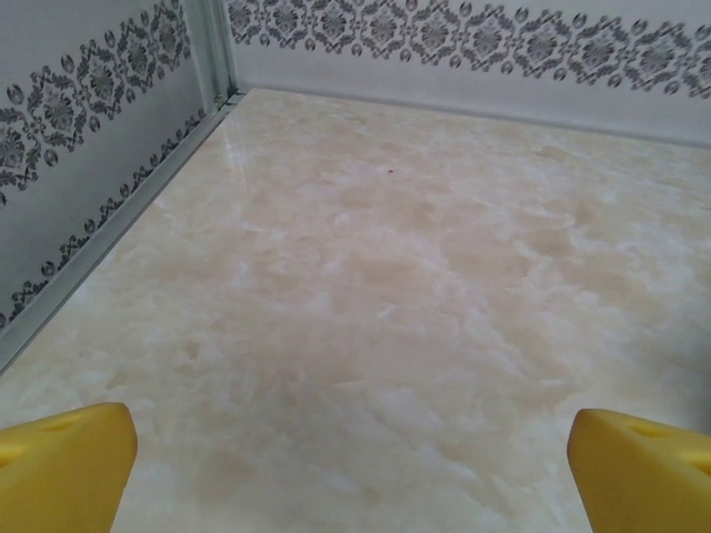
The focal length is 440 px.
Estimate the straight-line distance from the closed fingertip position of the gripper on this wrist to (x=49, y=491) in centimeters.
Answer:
5.5

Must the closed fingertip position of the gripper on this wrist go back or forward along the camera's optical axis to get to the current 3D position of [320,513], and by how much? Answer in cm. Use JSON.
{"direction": "forward", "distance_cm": 13.4}

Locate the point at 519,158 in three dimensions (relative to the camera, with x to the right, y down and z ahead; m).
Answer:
(0.179, -0.117, 0.455)

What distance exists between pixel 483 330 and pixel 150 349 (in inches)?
9.03

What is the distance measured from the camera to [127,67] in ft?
1.444

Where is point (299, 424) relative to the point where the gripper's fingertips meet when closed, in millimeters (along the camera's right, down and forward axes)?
(-30, 58, 166)

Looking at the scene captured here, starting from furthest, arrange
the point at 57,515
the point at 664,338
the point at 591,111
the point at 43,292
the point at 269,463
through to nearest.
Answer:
1. the point at 591,111
2. the point at 43,292
3. the point at 664,338
4. the point at 269,463
5. the point at 57,515

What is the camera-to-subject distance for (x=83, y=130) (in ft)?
1.318

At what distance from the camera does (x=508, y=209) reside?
0.398m

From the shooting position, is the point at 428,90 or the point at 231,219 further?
the point at 428,90

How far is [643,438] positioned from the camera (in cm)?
7.6

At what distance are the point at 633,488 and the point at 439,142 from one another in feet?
1.439

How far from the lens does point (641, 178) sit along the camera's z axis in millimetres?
436

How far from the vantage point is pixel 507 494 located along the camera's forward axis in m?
0.234

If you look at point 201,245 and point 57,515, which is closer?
point 57,515

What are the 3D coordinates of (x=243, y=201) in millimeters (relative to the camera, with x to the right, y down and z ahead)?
(-96, -63, 401)

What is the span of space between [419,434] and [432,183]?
9.77 inches

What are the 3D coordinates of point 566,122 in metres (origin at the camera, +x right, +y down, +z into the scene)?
(0.263, -0.178, 0.524)

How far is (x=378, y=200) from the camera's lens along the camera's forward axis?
40.5 centimetres

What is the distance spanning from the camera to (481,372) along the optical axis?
0.935ft

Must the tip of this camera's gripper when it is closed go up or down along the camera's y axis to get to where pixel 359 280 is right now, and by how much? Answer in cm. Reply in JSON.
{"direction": "up", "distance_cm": 2.6}

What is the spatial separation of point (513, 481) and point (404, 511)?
0.063m

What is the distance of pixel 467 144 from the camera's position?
47.1 cm

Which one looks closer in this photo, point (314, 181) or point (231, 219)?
point (231, 219)

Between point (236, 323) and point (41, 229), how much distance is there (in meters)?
0.211

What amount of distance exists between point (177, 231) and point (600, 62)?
0.482m

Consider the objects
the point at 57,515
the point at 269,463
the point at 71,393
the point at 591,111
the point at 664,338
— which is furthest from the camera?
the point at 591,111
